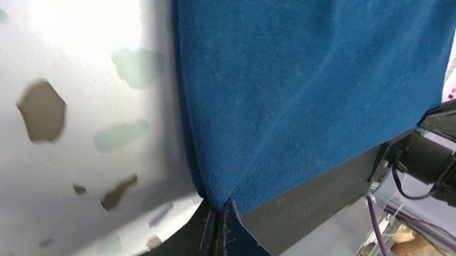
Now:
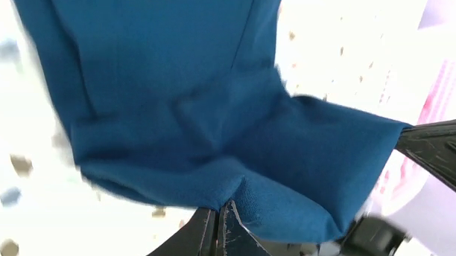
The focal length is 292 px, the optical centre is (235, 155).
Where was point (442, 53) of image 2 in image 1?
out of view
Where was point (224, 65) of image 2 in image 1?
out of view
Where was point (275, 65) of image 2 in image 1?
out of view
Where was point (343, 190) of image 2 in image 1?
moved
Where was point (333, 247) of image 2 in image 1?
[418, 181]
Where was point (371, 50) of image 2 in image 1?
out of view
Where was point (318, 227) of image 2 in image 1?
moved
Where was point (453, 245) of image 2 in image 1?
out of view
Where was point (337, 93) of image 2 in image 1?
out of view
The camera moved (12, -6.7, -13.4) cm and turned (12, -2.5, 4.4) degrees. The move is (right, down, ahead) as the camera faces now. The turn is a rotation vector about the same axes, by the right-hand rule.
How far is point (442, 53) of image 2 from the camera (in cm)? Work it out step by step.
Match in image 1: out of view, so can't triangulate
Depth by eye ≈ 60.0 cm
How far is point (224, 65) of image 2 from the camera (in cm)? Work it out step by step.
Match in image 1: out of view, so can't triangulate
Depth by eye ≈ 29.6 cm
